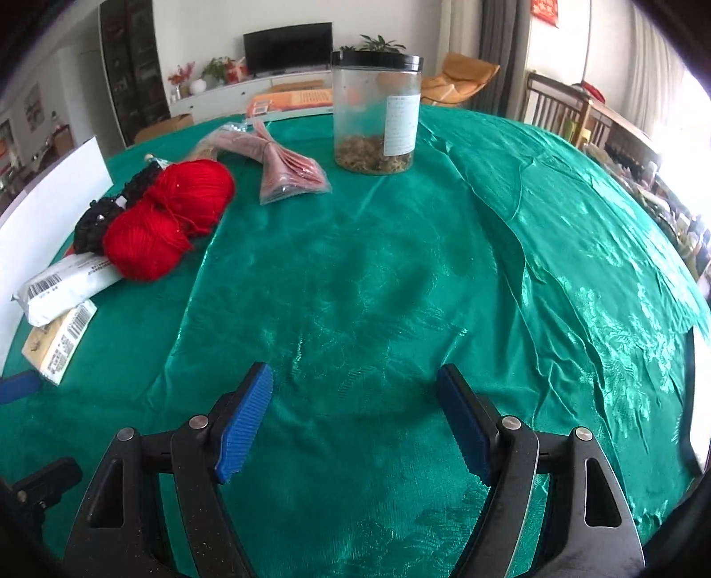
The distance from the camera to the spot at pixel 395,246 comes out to 17.5 centimeters.
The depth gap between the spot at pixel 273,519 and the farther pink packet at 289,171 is 12.0 centimeters.
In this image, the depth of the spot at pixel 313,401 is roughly 11.4 centimeters.
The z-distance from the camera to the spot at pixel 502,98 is 166.6 centimeters.
